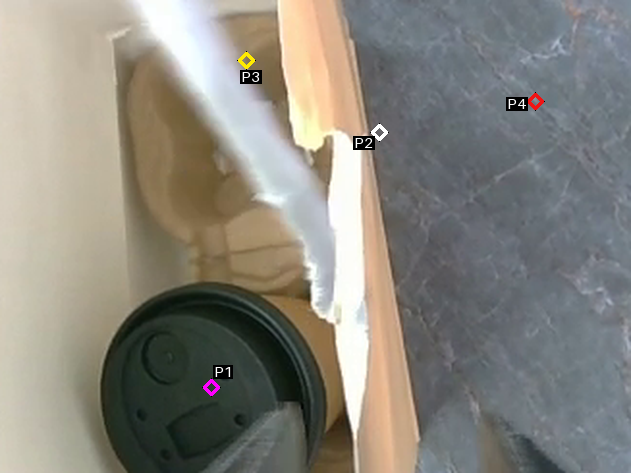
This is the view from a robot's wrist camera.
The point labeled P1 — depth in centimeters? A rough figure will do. 27
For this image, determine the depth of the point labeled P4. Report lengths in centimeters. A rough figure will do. 39
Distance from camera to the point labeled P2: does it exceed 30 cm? Yes.
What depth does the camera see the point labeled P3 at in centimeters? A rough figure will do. 37
